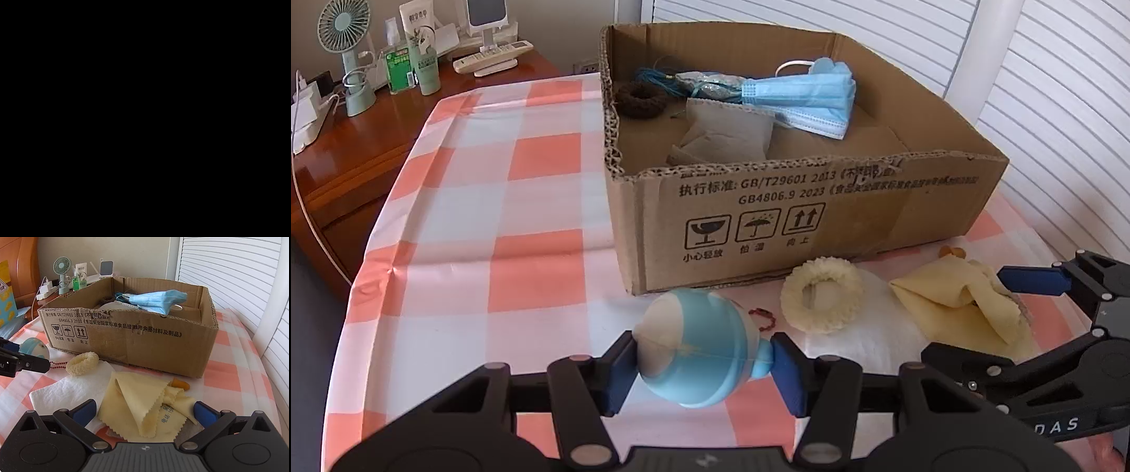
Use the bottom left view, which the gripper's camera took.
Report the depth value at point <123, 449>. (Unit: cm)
5.5cm, roughly.

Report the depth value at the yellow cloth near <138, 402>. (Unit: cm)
12.6cm, roughly.

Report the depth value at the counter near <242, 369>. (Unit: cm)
20.1cm, roughly.

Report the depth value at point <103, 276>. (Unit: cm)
63.9cm, roughly.

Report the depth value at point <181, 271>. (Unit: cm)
79.3cm, roughly.

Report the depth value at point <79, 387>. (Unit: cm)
16.2cm, roughly.

